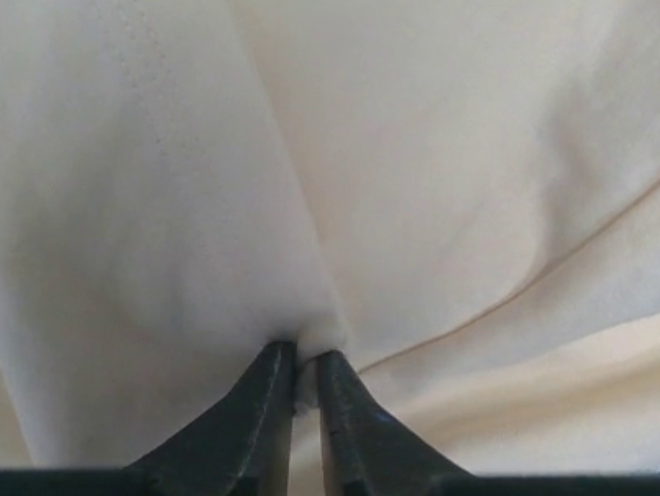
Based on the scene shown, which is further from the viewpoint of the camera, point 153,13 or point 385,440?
point 153,13

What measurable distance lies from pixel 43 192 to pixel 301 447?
0.086m

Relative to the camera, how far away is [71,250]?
129 mm

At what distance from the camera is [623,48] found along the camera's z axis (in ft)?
0.419

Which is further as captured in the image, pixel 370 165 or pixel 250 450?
pixel 370 165

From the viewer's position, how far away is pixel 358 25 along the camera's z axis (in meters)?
0.125

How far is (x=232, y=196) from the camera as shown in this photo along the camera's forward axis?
0.426ft

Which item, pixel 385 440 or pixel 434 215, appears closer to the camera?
pixel 385 440

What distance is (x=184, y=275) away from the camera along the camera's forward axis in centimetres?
13.3

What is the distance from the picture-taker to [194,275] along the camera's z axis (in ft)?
0.437

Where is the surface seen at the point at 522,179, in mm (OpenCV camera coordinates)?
(39, -14, 133)

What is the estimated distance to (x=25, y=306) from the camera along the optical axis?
0.130 m

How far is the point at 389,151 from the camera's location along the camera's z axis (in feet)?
0.436

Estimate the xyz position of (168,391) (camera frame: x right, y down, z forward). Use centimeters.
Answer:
(-3.7, 3.3, 14.6)

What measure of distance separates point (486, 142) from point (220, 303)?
6.4cm

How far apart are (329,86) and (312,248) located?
33 millimetres

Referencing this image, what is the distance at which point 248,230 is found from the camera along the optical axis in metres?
0.132

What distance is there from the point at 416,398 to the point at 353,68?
7.7 centimetres

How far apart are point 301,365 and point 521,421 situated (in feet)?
0.179

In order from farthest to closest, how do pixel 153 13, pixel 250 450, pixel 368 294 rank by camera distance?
pixel 368 294 → pixel 153 13 → pixel 250 450

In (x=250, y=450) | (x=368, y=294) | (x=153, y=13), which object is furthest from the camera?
(x=368, y=294)

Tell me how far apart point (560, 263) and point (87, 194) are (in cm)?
9.6

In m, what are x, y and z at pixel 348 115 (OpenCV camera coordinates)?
(0.004, -0.026, 0.130)
